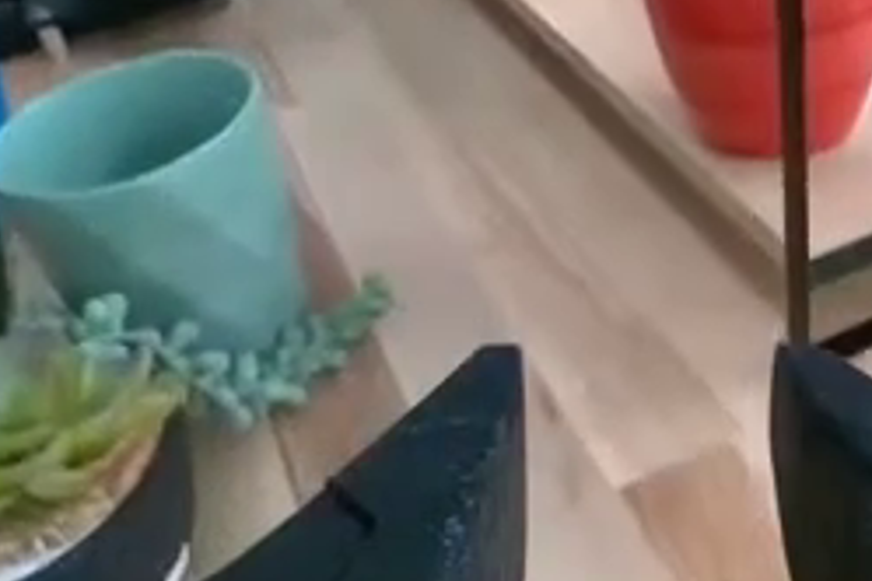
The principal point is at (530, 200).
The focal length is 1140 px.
> What is the 3D position of the teal mug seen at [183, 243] relative to the camera, given as x, y, z in cm with axes x right, y up, z backward?
[-11.1, -1.4, -34.5]
